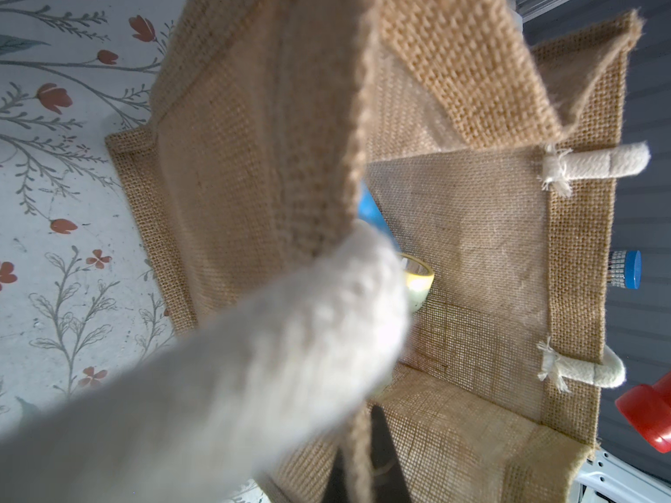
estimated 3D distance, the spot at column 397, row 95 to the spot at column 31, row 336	26.0 cm
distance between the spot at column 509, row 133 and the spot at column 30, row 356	28.7 cm
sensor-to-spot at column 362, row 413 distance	6.1 cm
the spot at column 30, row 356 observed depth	20.6 cm
